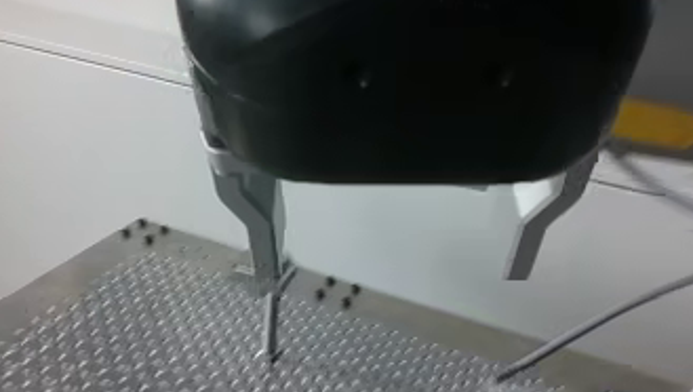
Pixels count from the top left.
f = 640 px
From where the picture was taken, the thin post at (x=270, y=325) is about 21.6 inches away.
Between the spot at (x=666, y=344) and the spot at (x=226, y=369), the greater distance from the camera belongs to the spot at (x=666, y=344).
Between the spot at (x=428, y=275) and the thin post at (x=270, y=325), the distance is 26.2 inches.
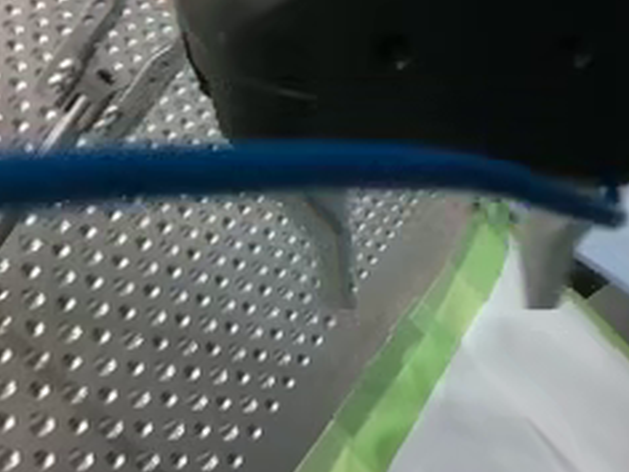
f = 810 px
From where the picture was taken, the spot at (x=73, y=348) is about 13.6 inches away.
Between the spot at (x=457, y=244) and the spot at (x=110, y=244), the greater distance from the camera belongs to the spot at (x=457, y=244).
Between the spot at (x=446, y=228) and the spot at (x=321, y=377), the distance is 9.1 inches.
